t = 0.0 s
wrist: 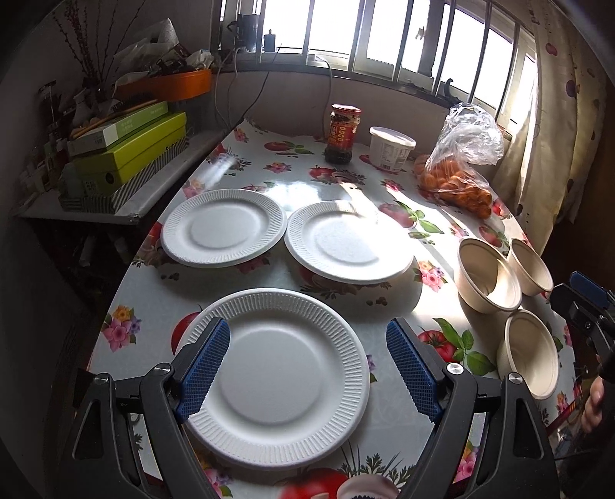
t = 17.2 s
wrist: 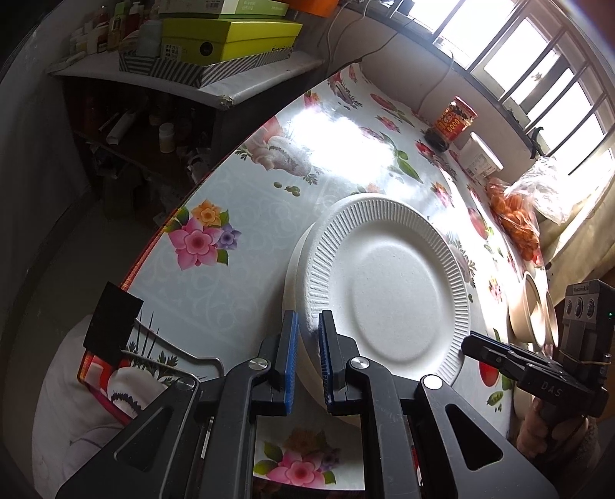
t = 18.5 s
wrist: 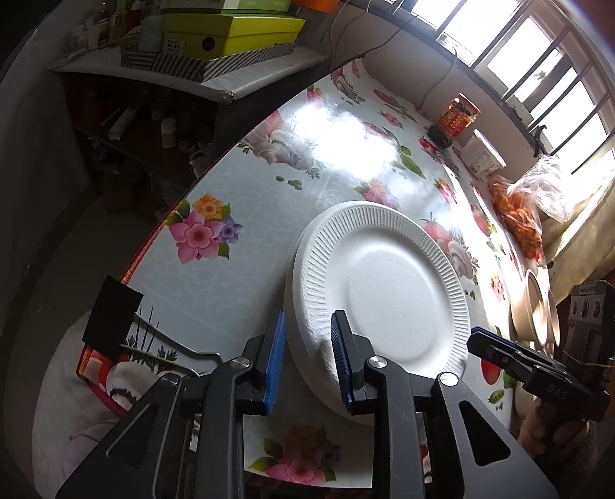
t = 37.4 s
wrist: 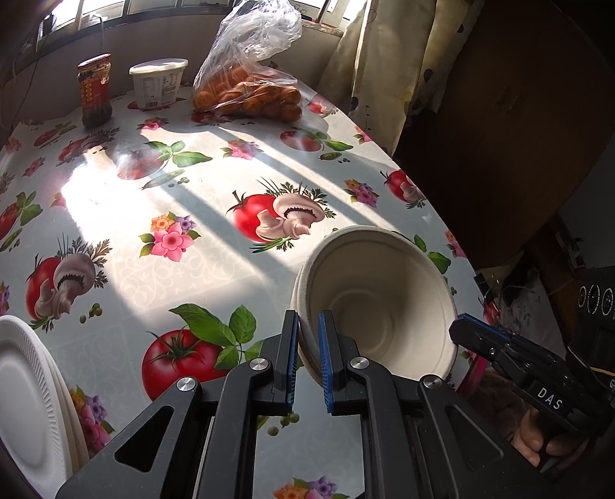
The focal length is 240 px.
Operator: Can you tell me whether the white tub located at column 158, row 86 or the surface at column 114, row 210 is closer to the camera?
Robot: the surface at column 114, row 210
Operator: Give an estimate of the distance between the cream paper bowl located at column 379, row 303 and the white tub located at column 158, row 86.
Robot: 481 millimeters
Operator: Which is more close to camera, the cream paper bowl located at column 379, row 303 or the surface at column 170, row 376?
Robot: the surface at column 170, row 376
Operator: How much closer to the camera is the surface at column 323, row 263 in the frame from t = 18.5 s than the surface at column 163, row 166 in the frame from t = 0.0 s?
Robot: 302 millimeters
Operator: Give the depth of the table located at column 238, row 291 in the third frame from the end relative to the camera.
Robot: 154 millimeters
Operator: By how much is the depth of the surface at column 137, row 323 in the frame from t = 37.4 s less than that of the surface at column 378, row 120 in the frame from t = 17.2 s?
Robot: 232 millimeters
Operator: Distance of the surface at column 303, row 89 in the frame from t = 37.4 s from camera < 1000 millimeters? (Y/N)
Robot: Y
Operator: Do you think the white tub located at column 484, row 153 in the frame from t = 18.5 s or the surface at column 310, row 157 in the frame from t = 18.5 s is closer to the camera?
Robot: the surface at column 310, row 157 in the frame from t = 18.5 s
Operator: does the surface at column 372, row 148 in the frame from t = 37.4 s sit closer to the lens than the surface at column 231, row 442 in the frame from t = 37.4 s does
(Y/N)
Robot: N
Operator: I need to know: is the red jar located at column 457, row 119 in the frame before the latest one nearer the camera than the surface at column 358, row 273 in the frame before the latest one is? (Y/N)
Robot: N
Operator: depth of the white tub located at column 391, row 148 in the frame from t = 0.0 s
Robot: 478 millimeters
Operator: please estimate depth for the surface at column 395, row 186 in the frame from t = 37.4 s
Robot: 355 millimeters
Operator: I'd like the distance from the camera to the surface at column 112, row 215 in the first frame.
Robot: 325 millimeters
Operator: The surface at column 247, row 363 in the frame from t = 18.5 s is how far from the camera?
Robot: 75 millimeters
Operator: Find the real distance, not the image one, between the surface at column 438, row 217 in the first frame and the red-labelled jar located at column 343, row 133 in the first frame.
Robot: 267 millimeters
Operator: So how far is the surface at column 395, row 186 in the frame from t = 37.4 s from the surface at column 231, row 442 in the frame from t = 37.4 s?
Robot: 388 millimeters
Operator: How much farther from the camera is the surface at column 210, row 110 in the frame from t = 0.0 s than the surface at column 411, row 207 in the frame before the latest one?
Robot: 344 millimeters
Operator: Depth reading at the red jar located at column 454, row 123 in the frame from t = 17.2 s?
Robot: 370 millimeters
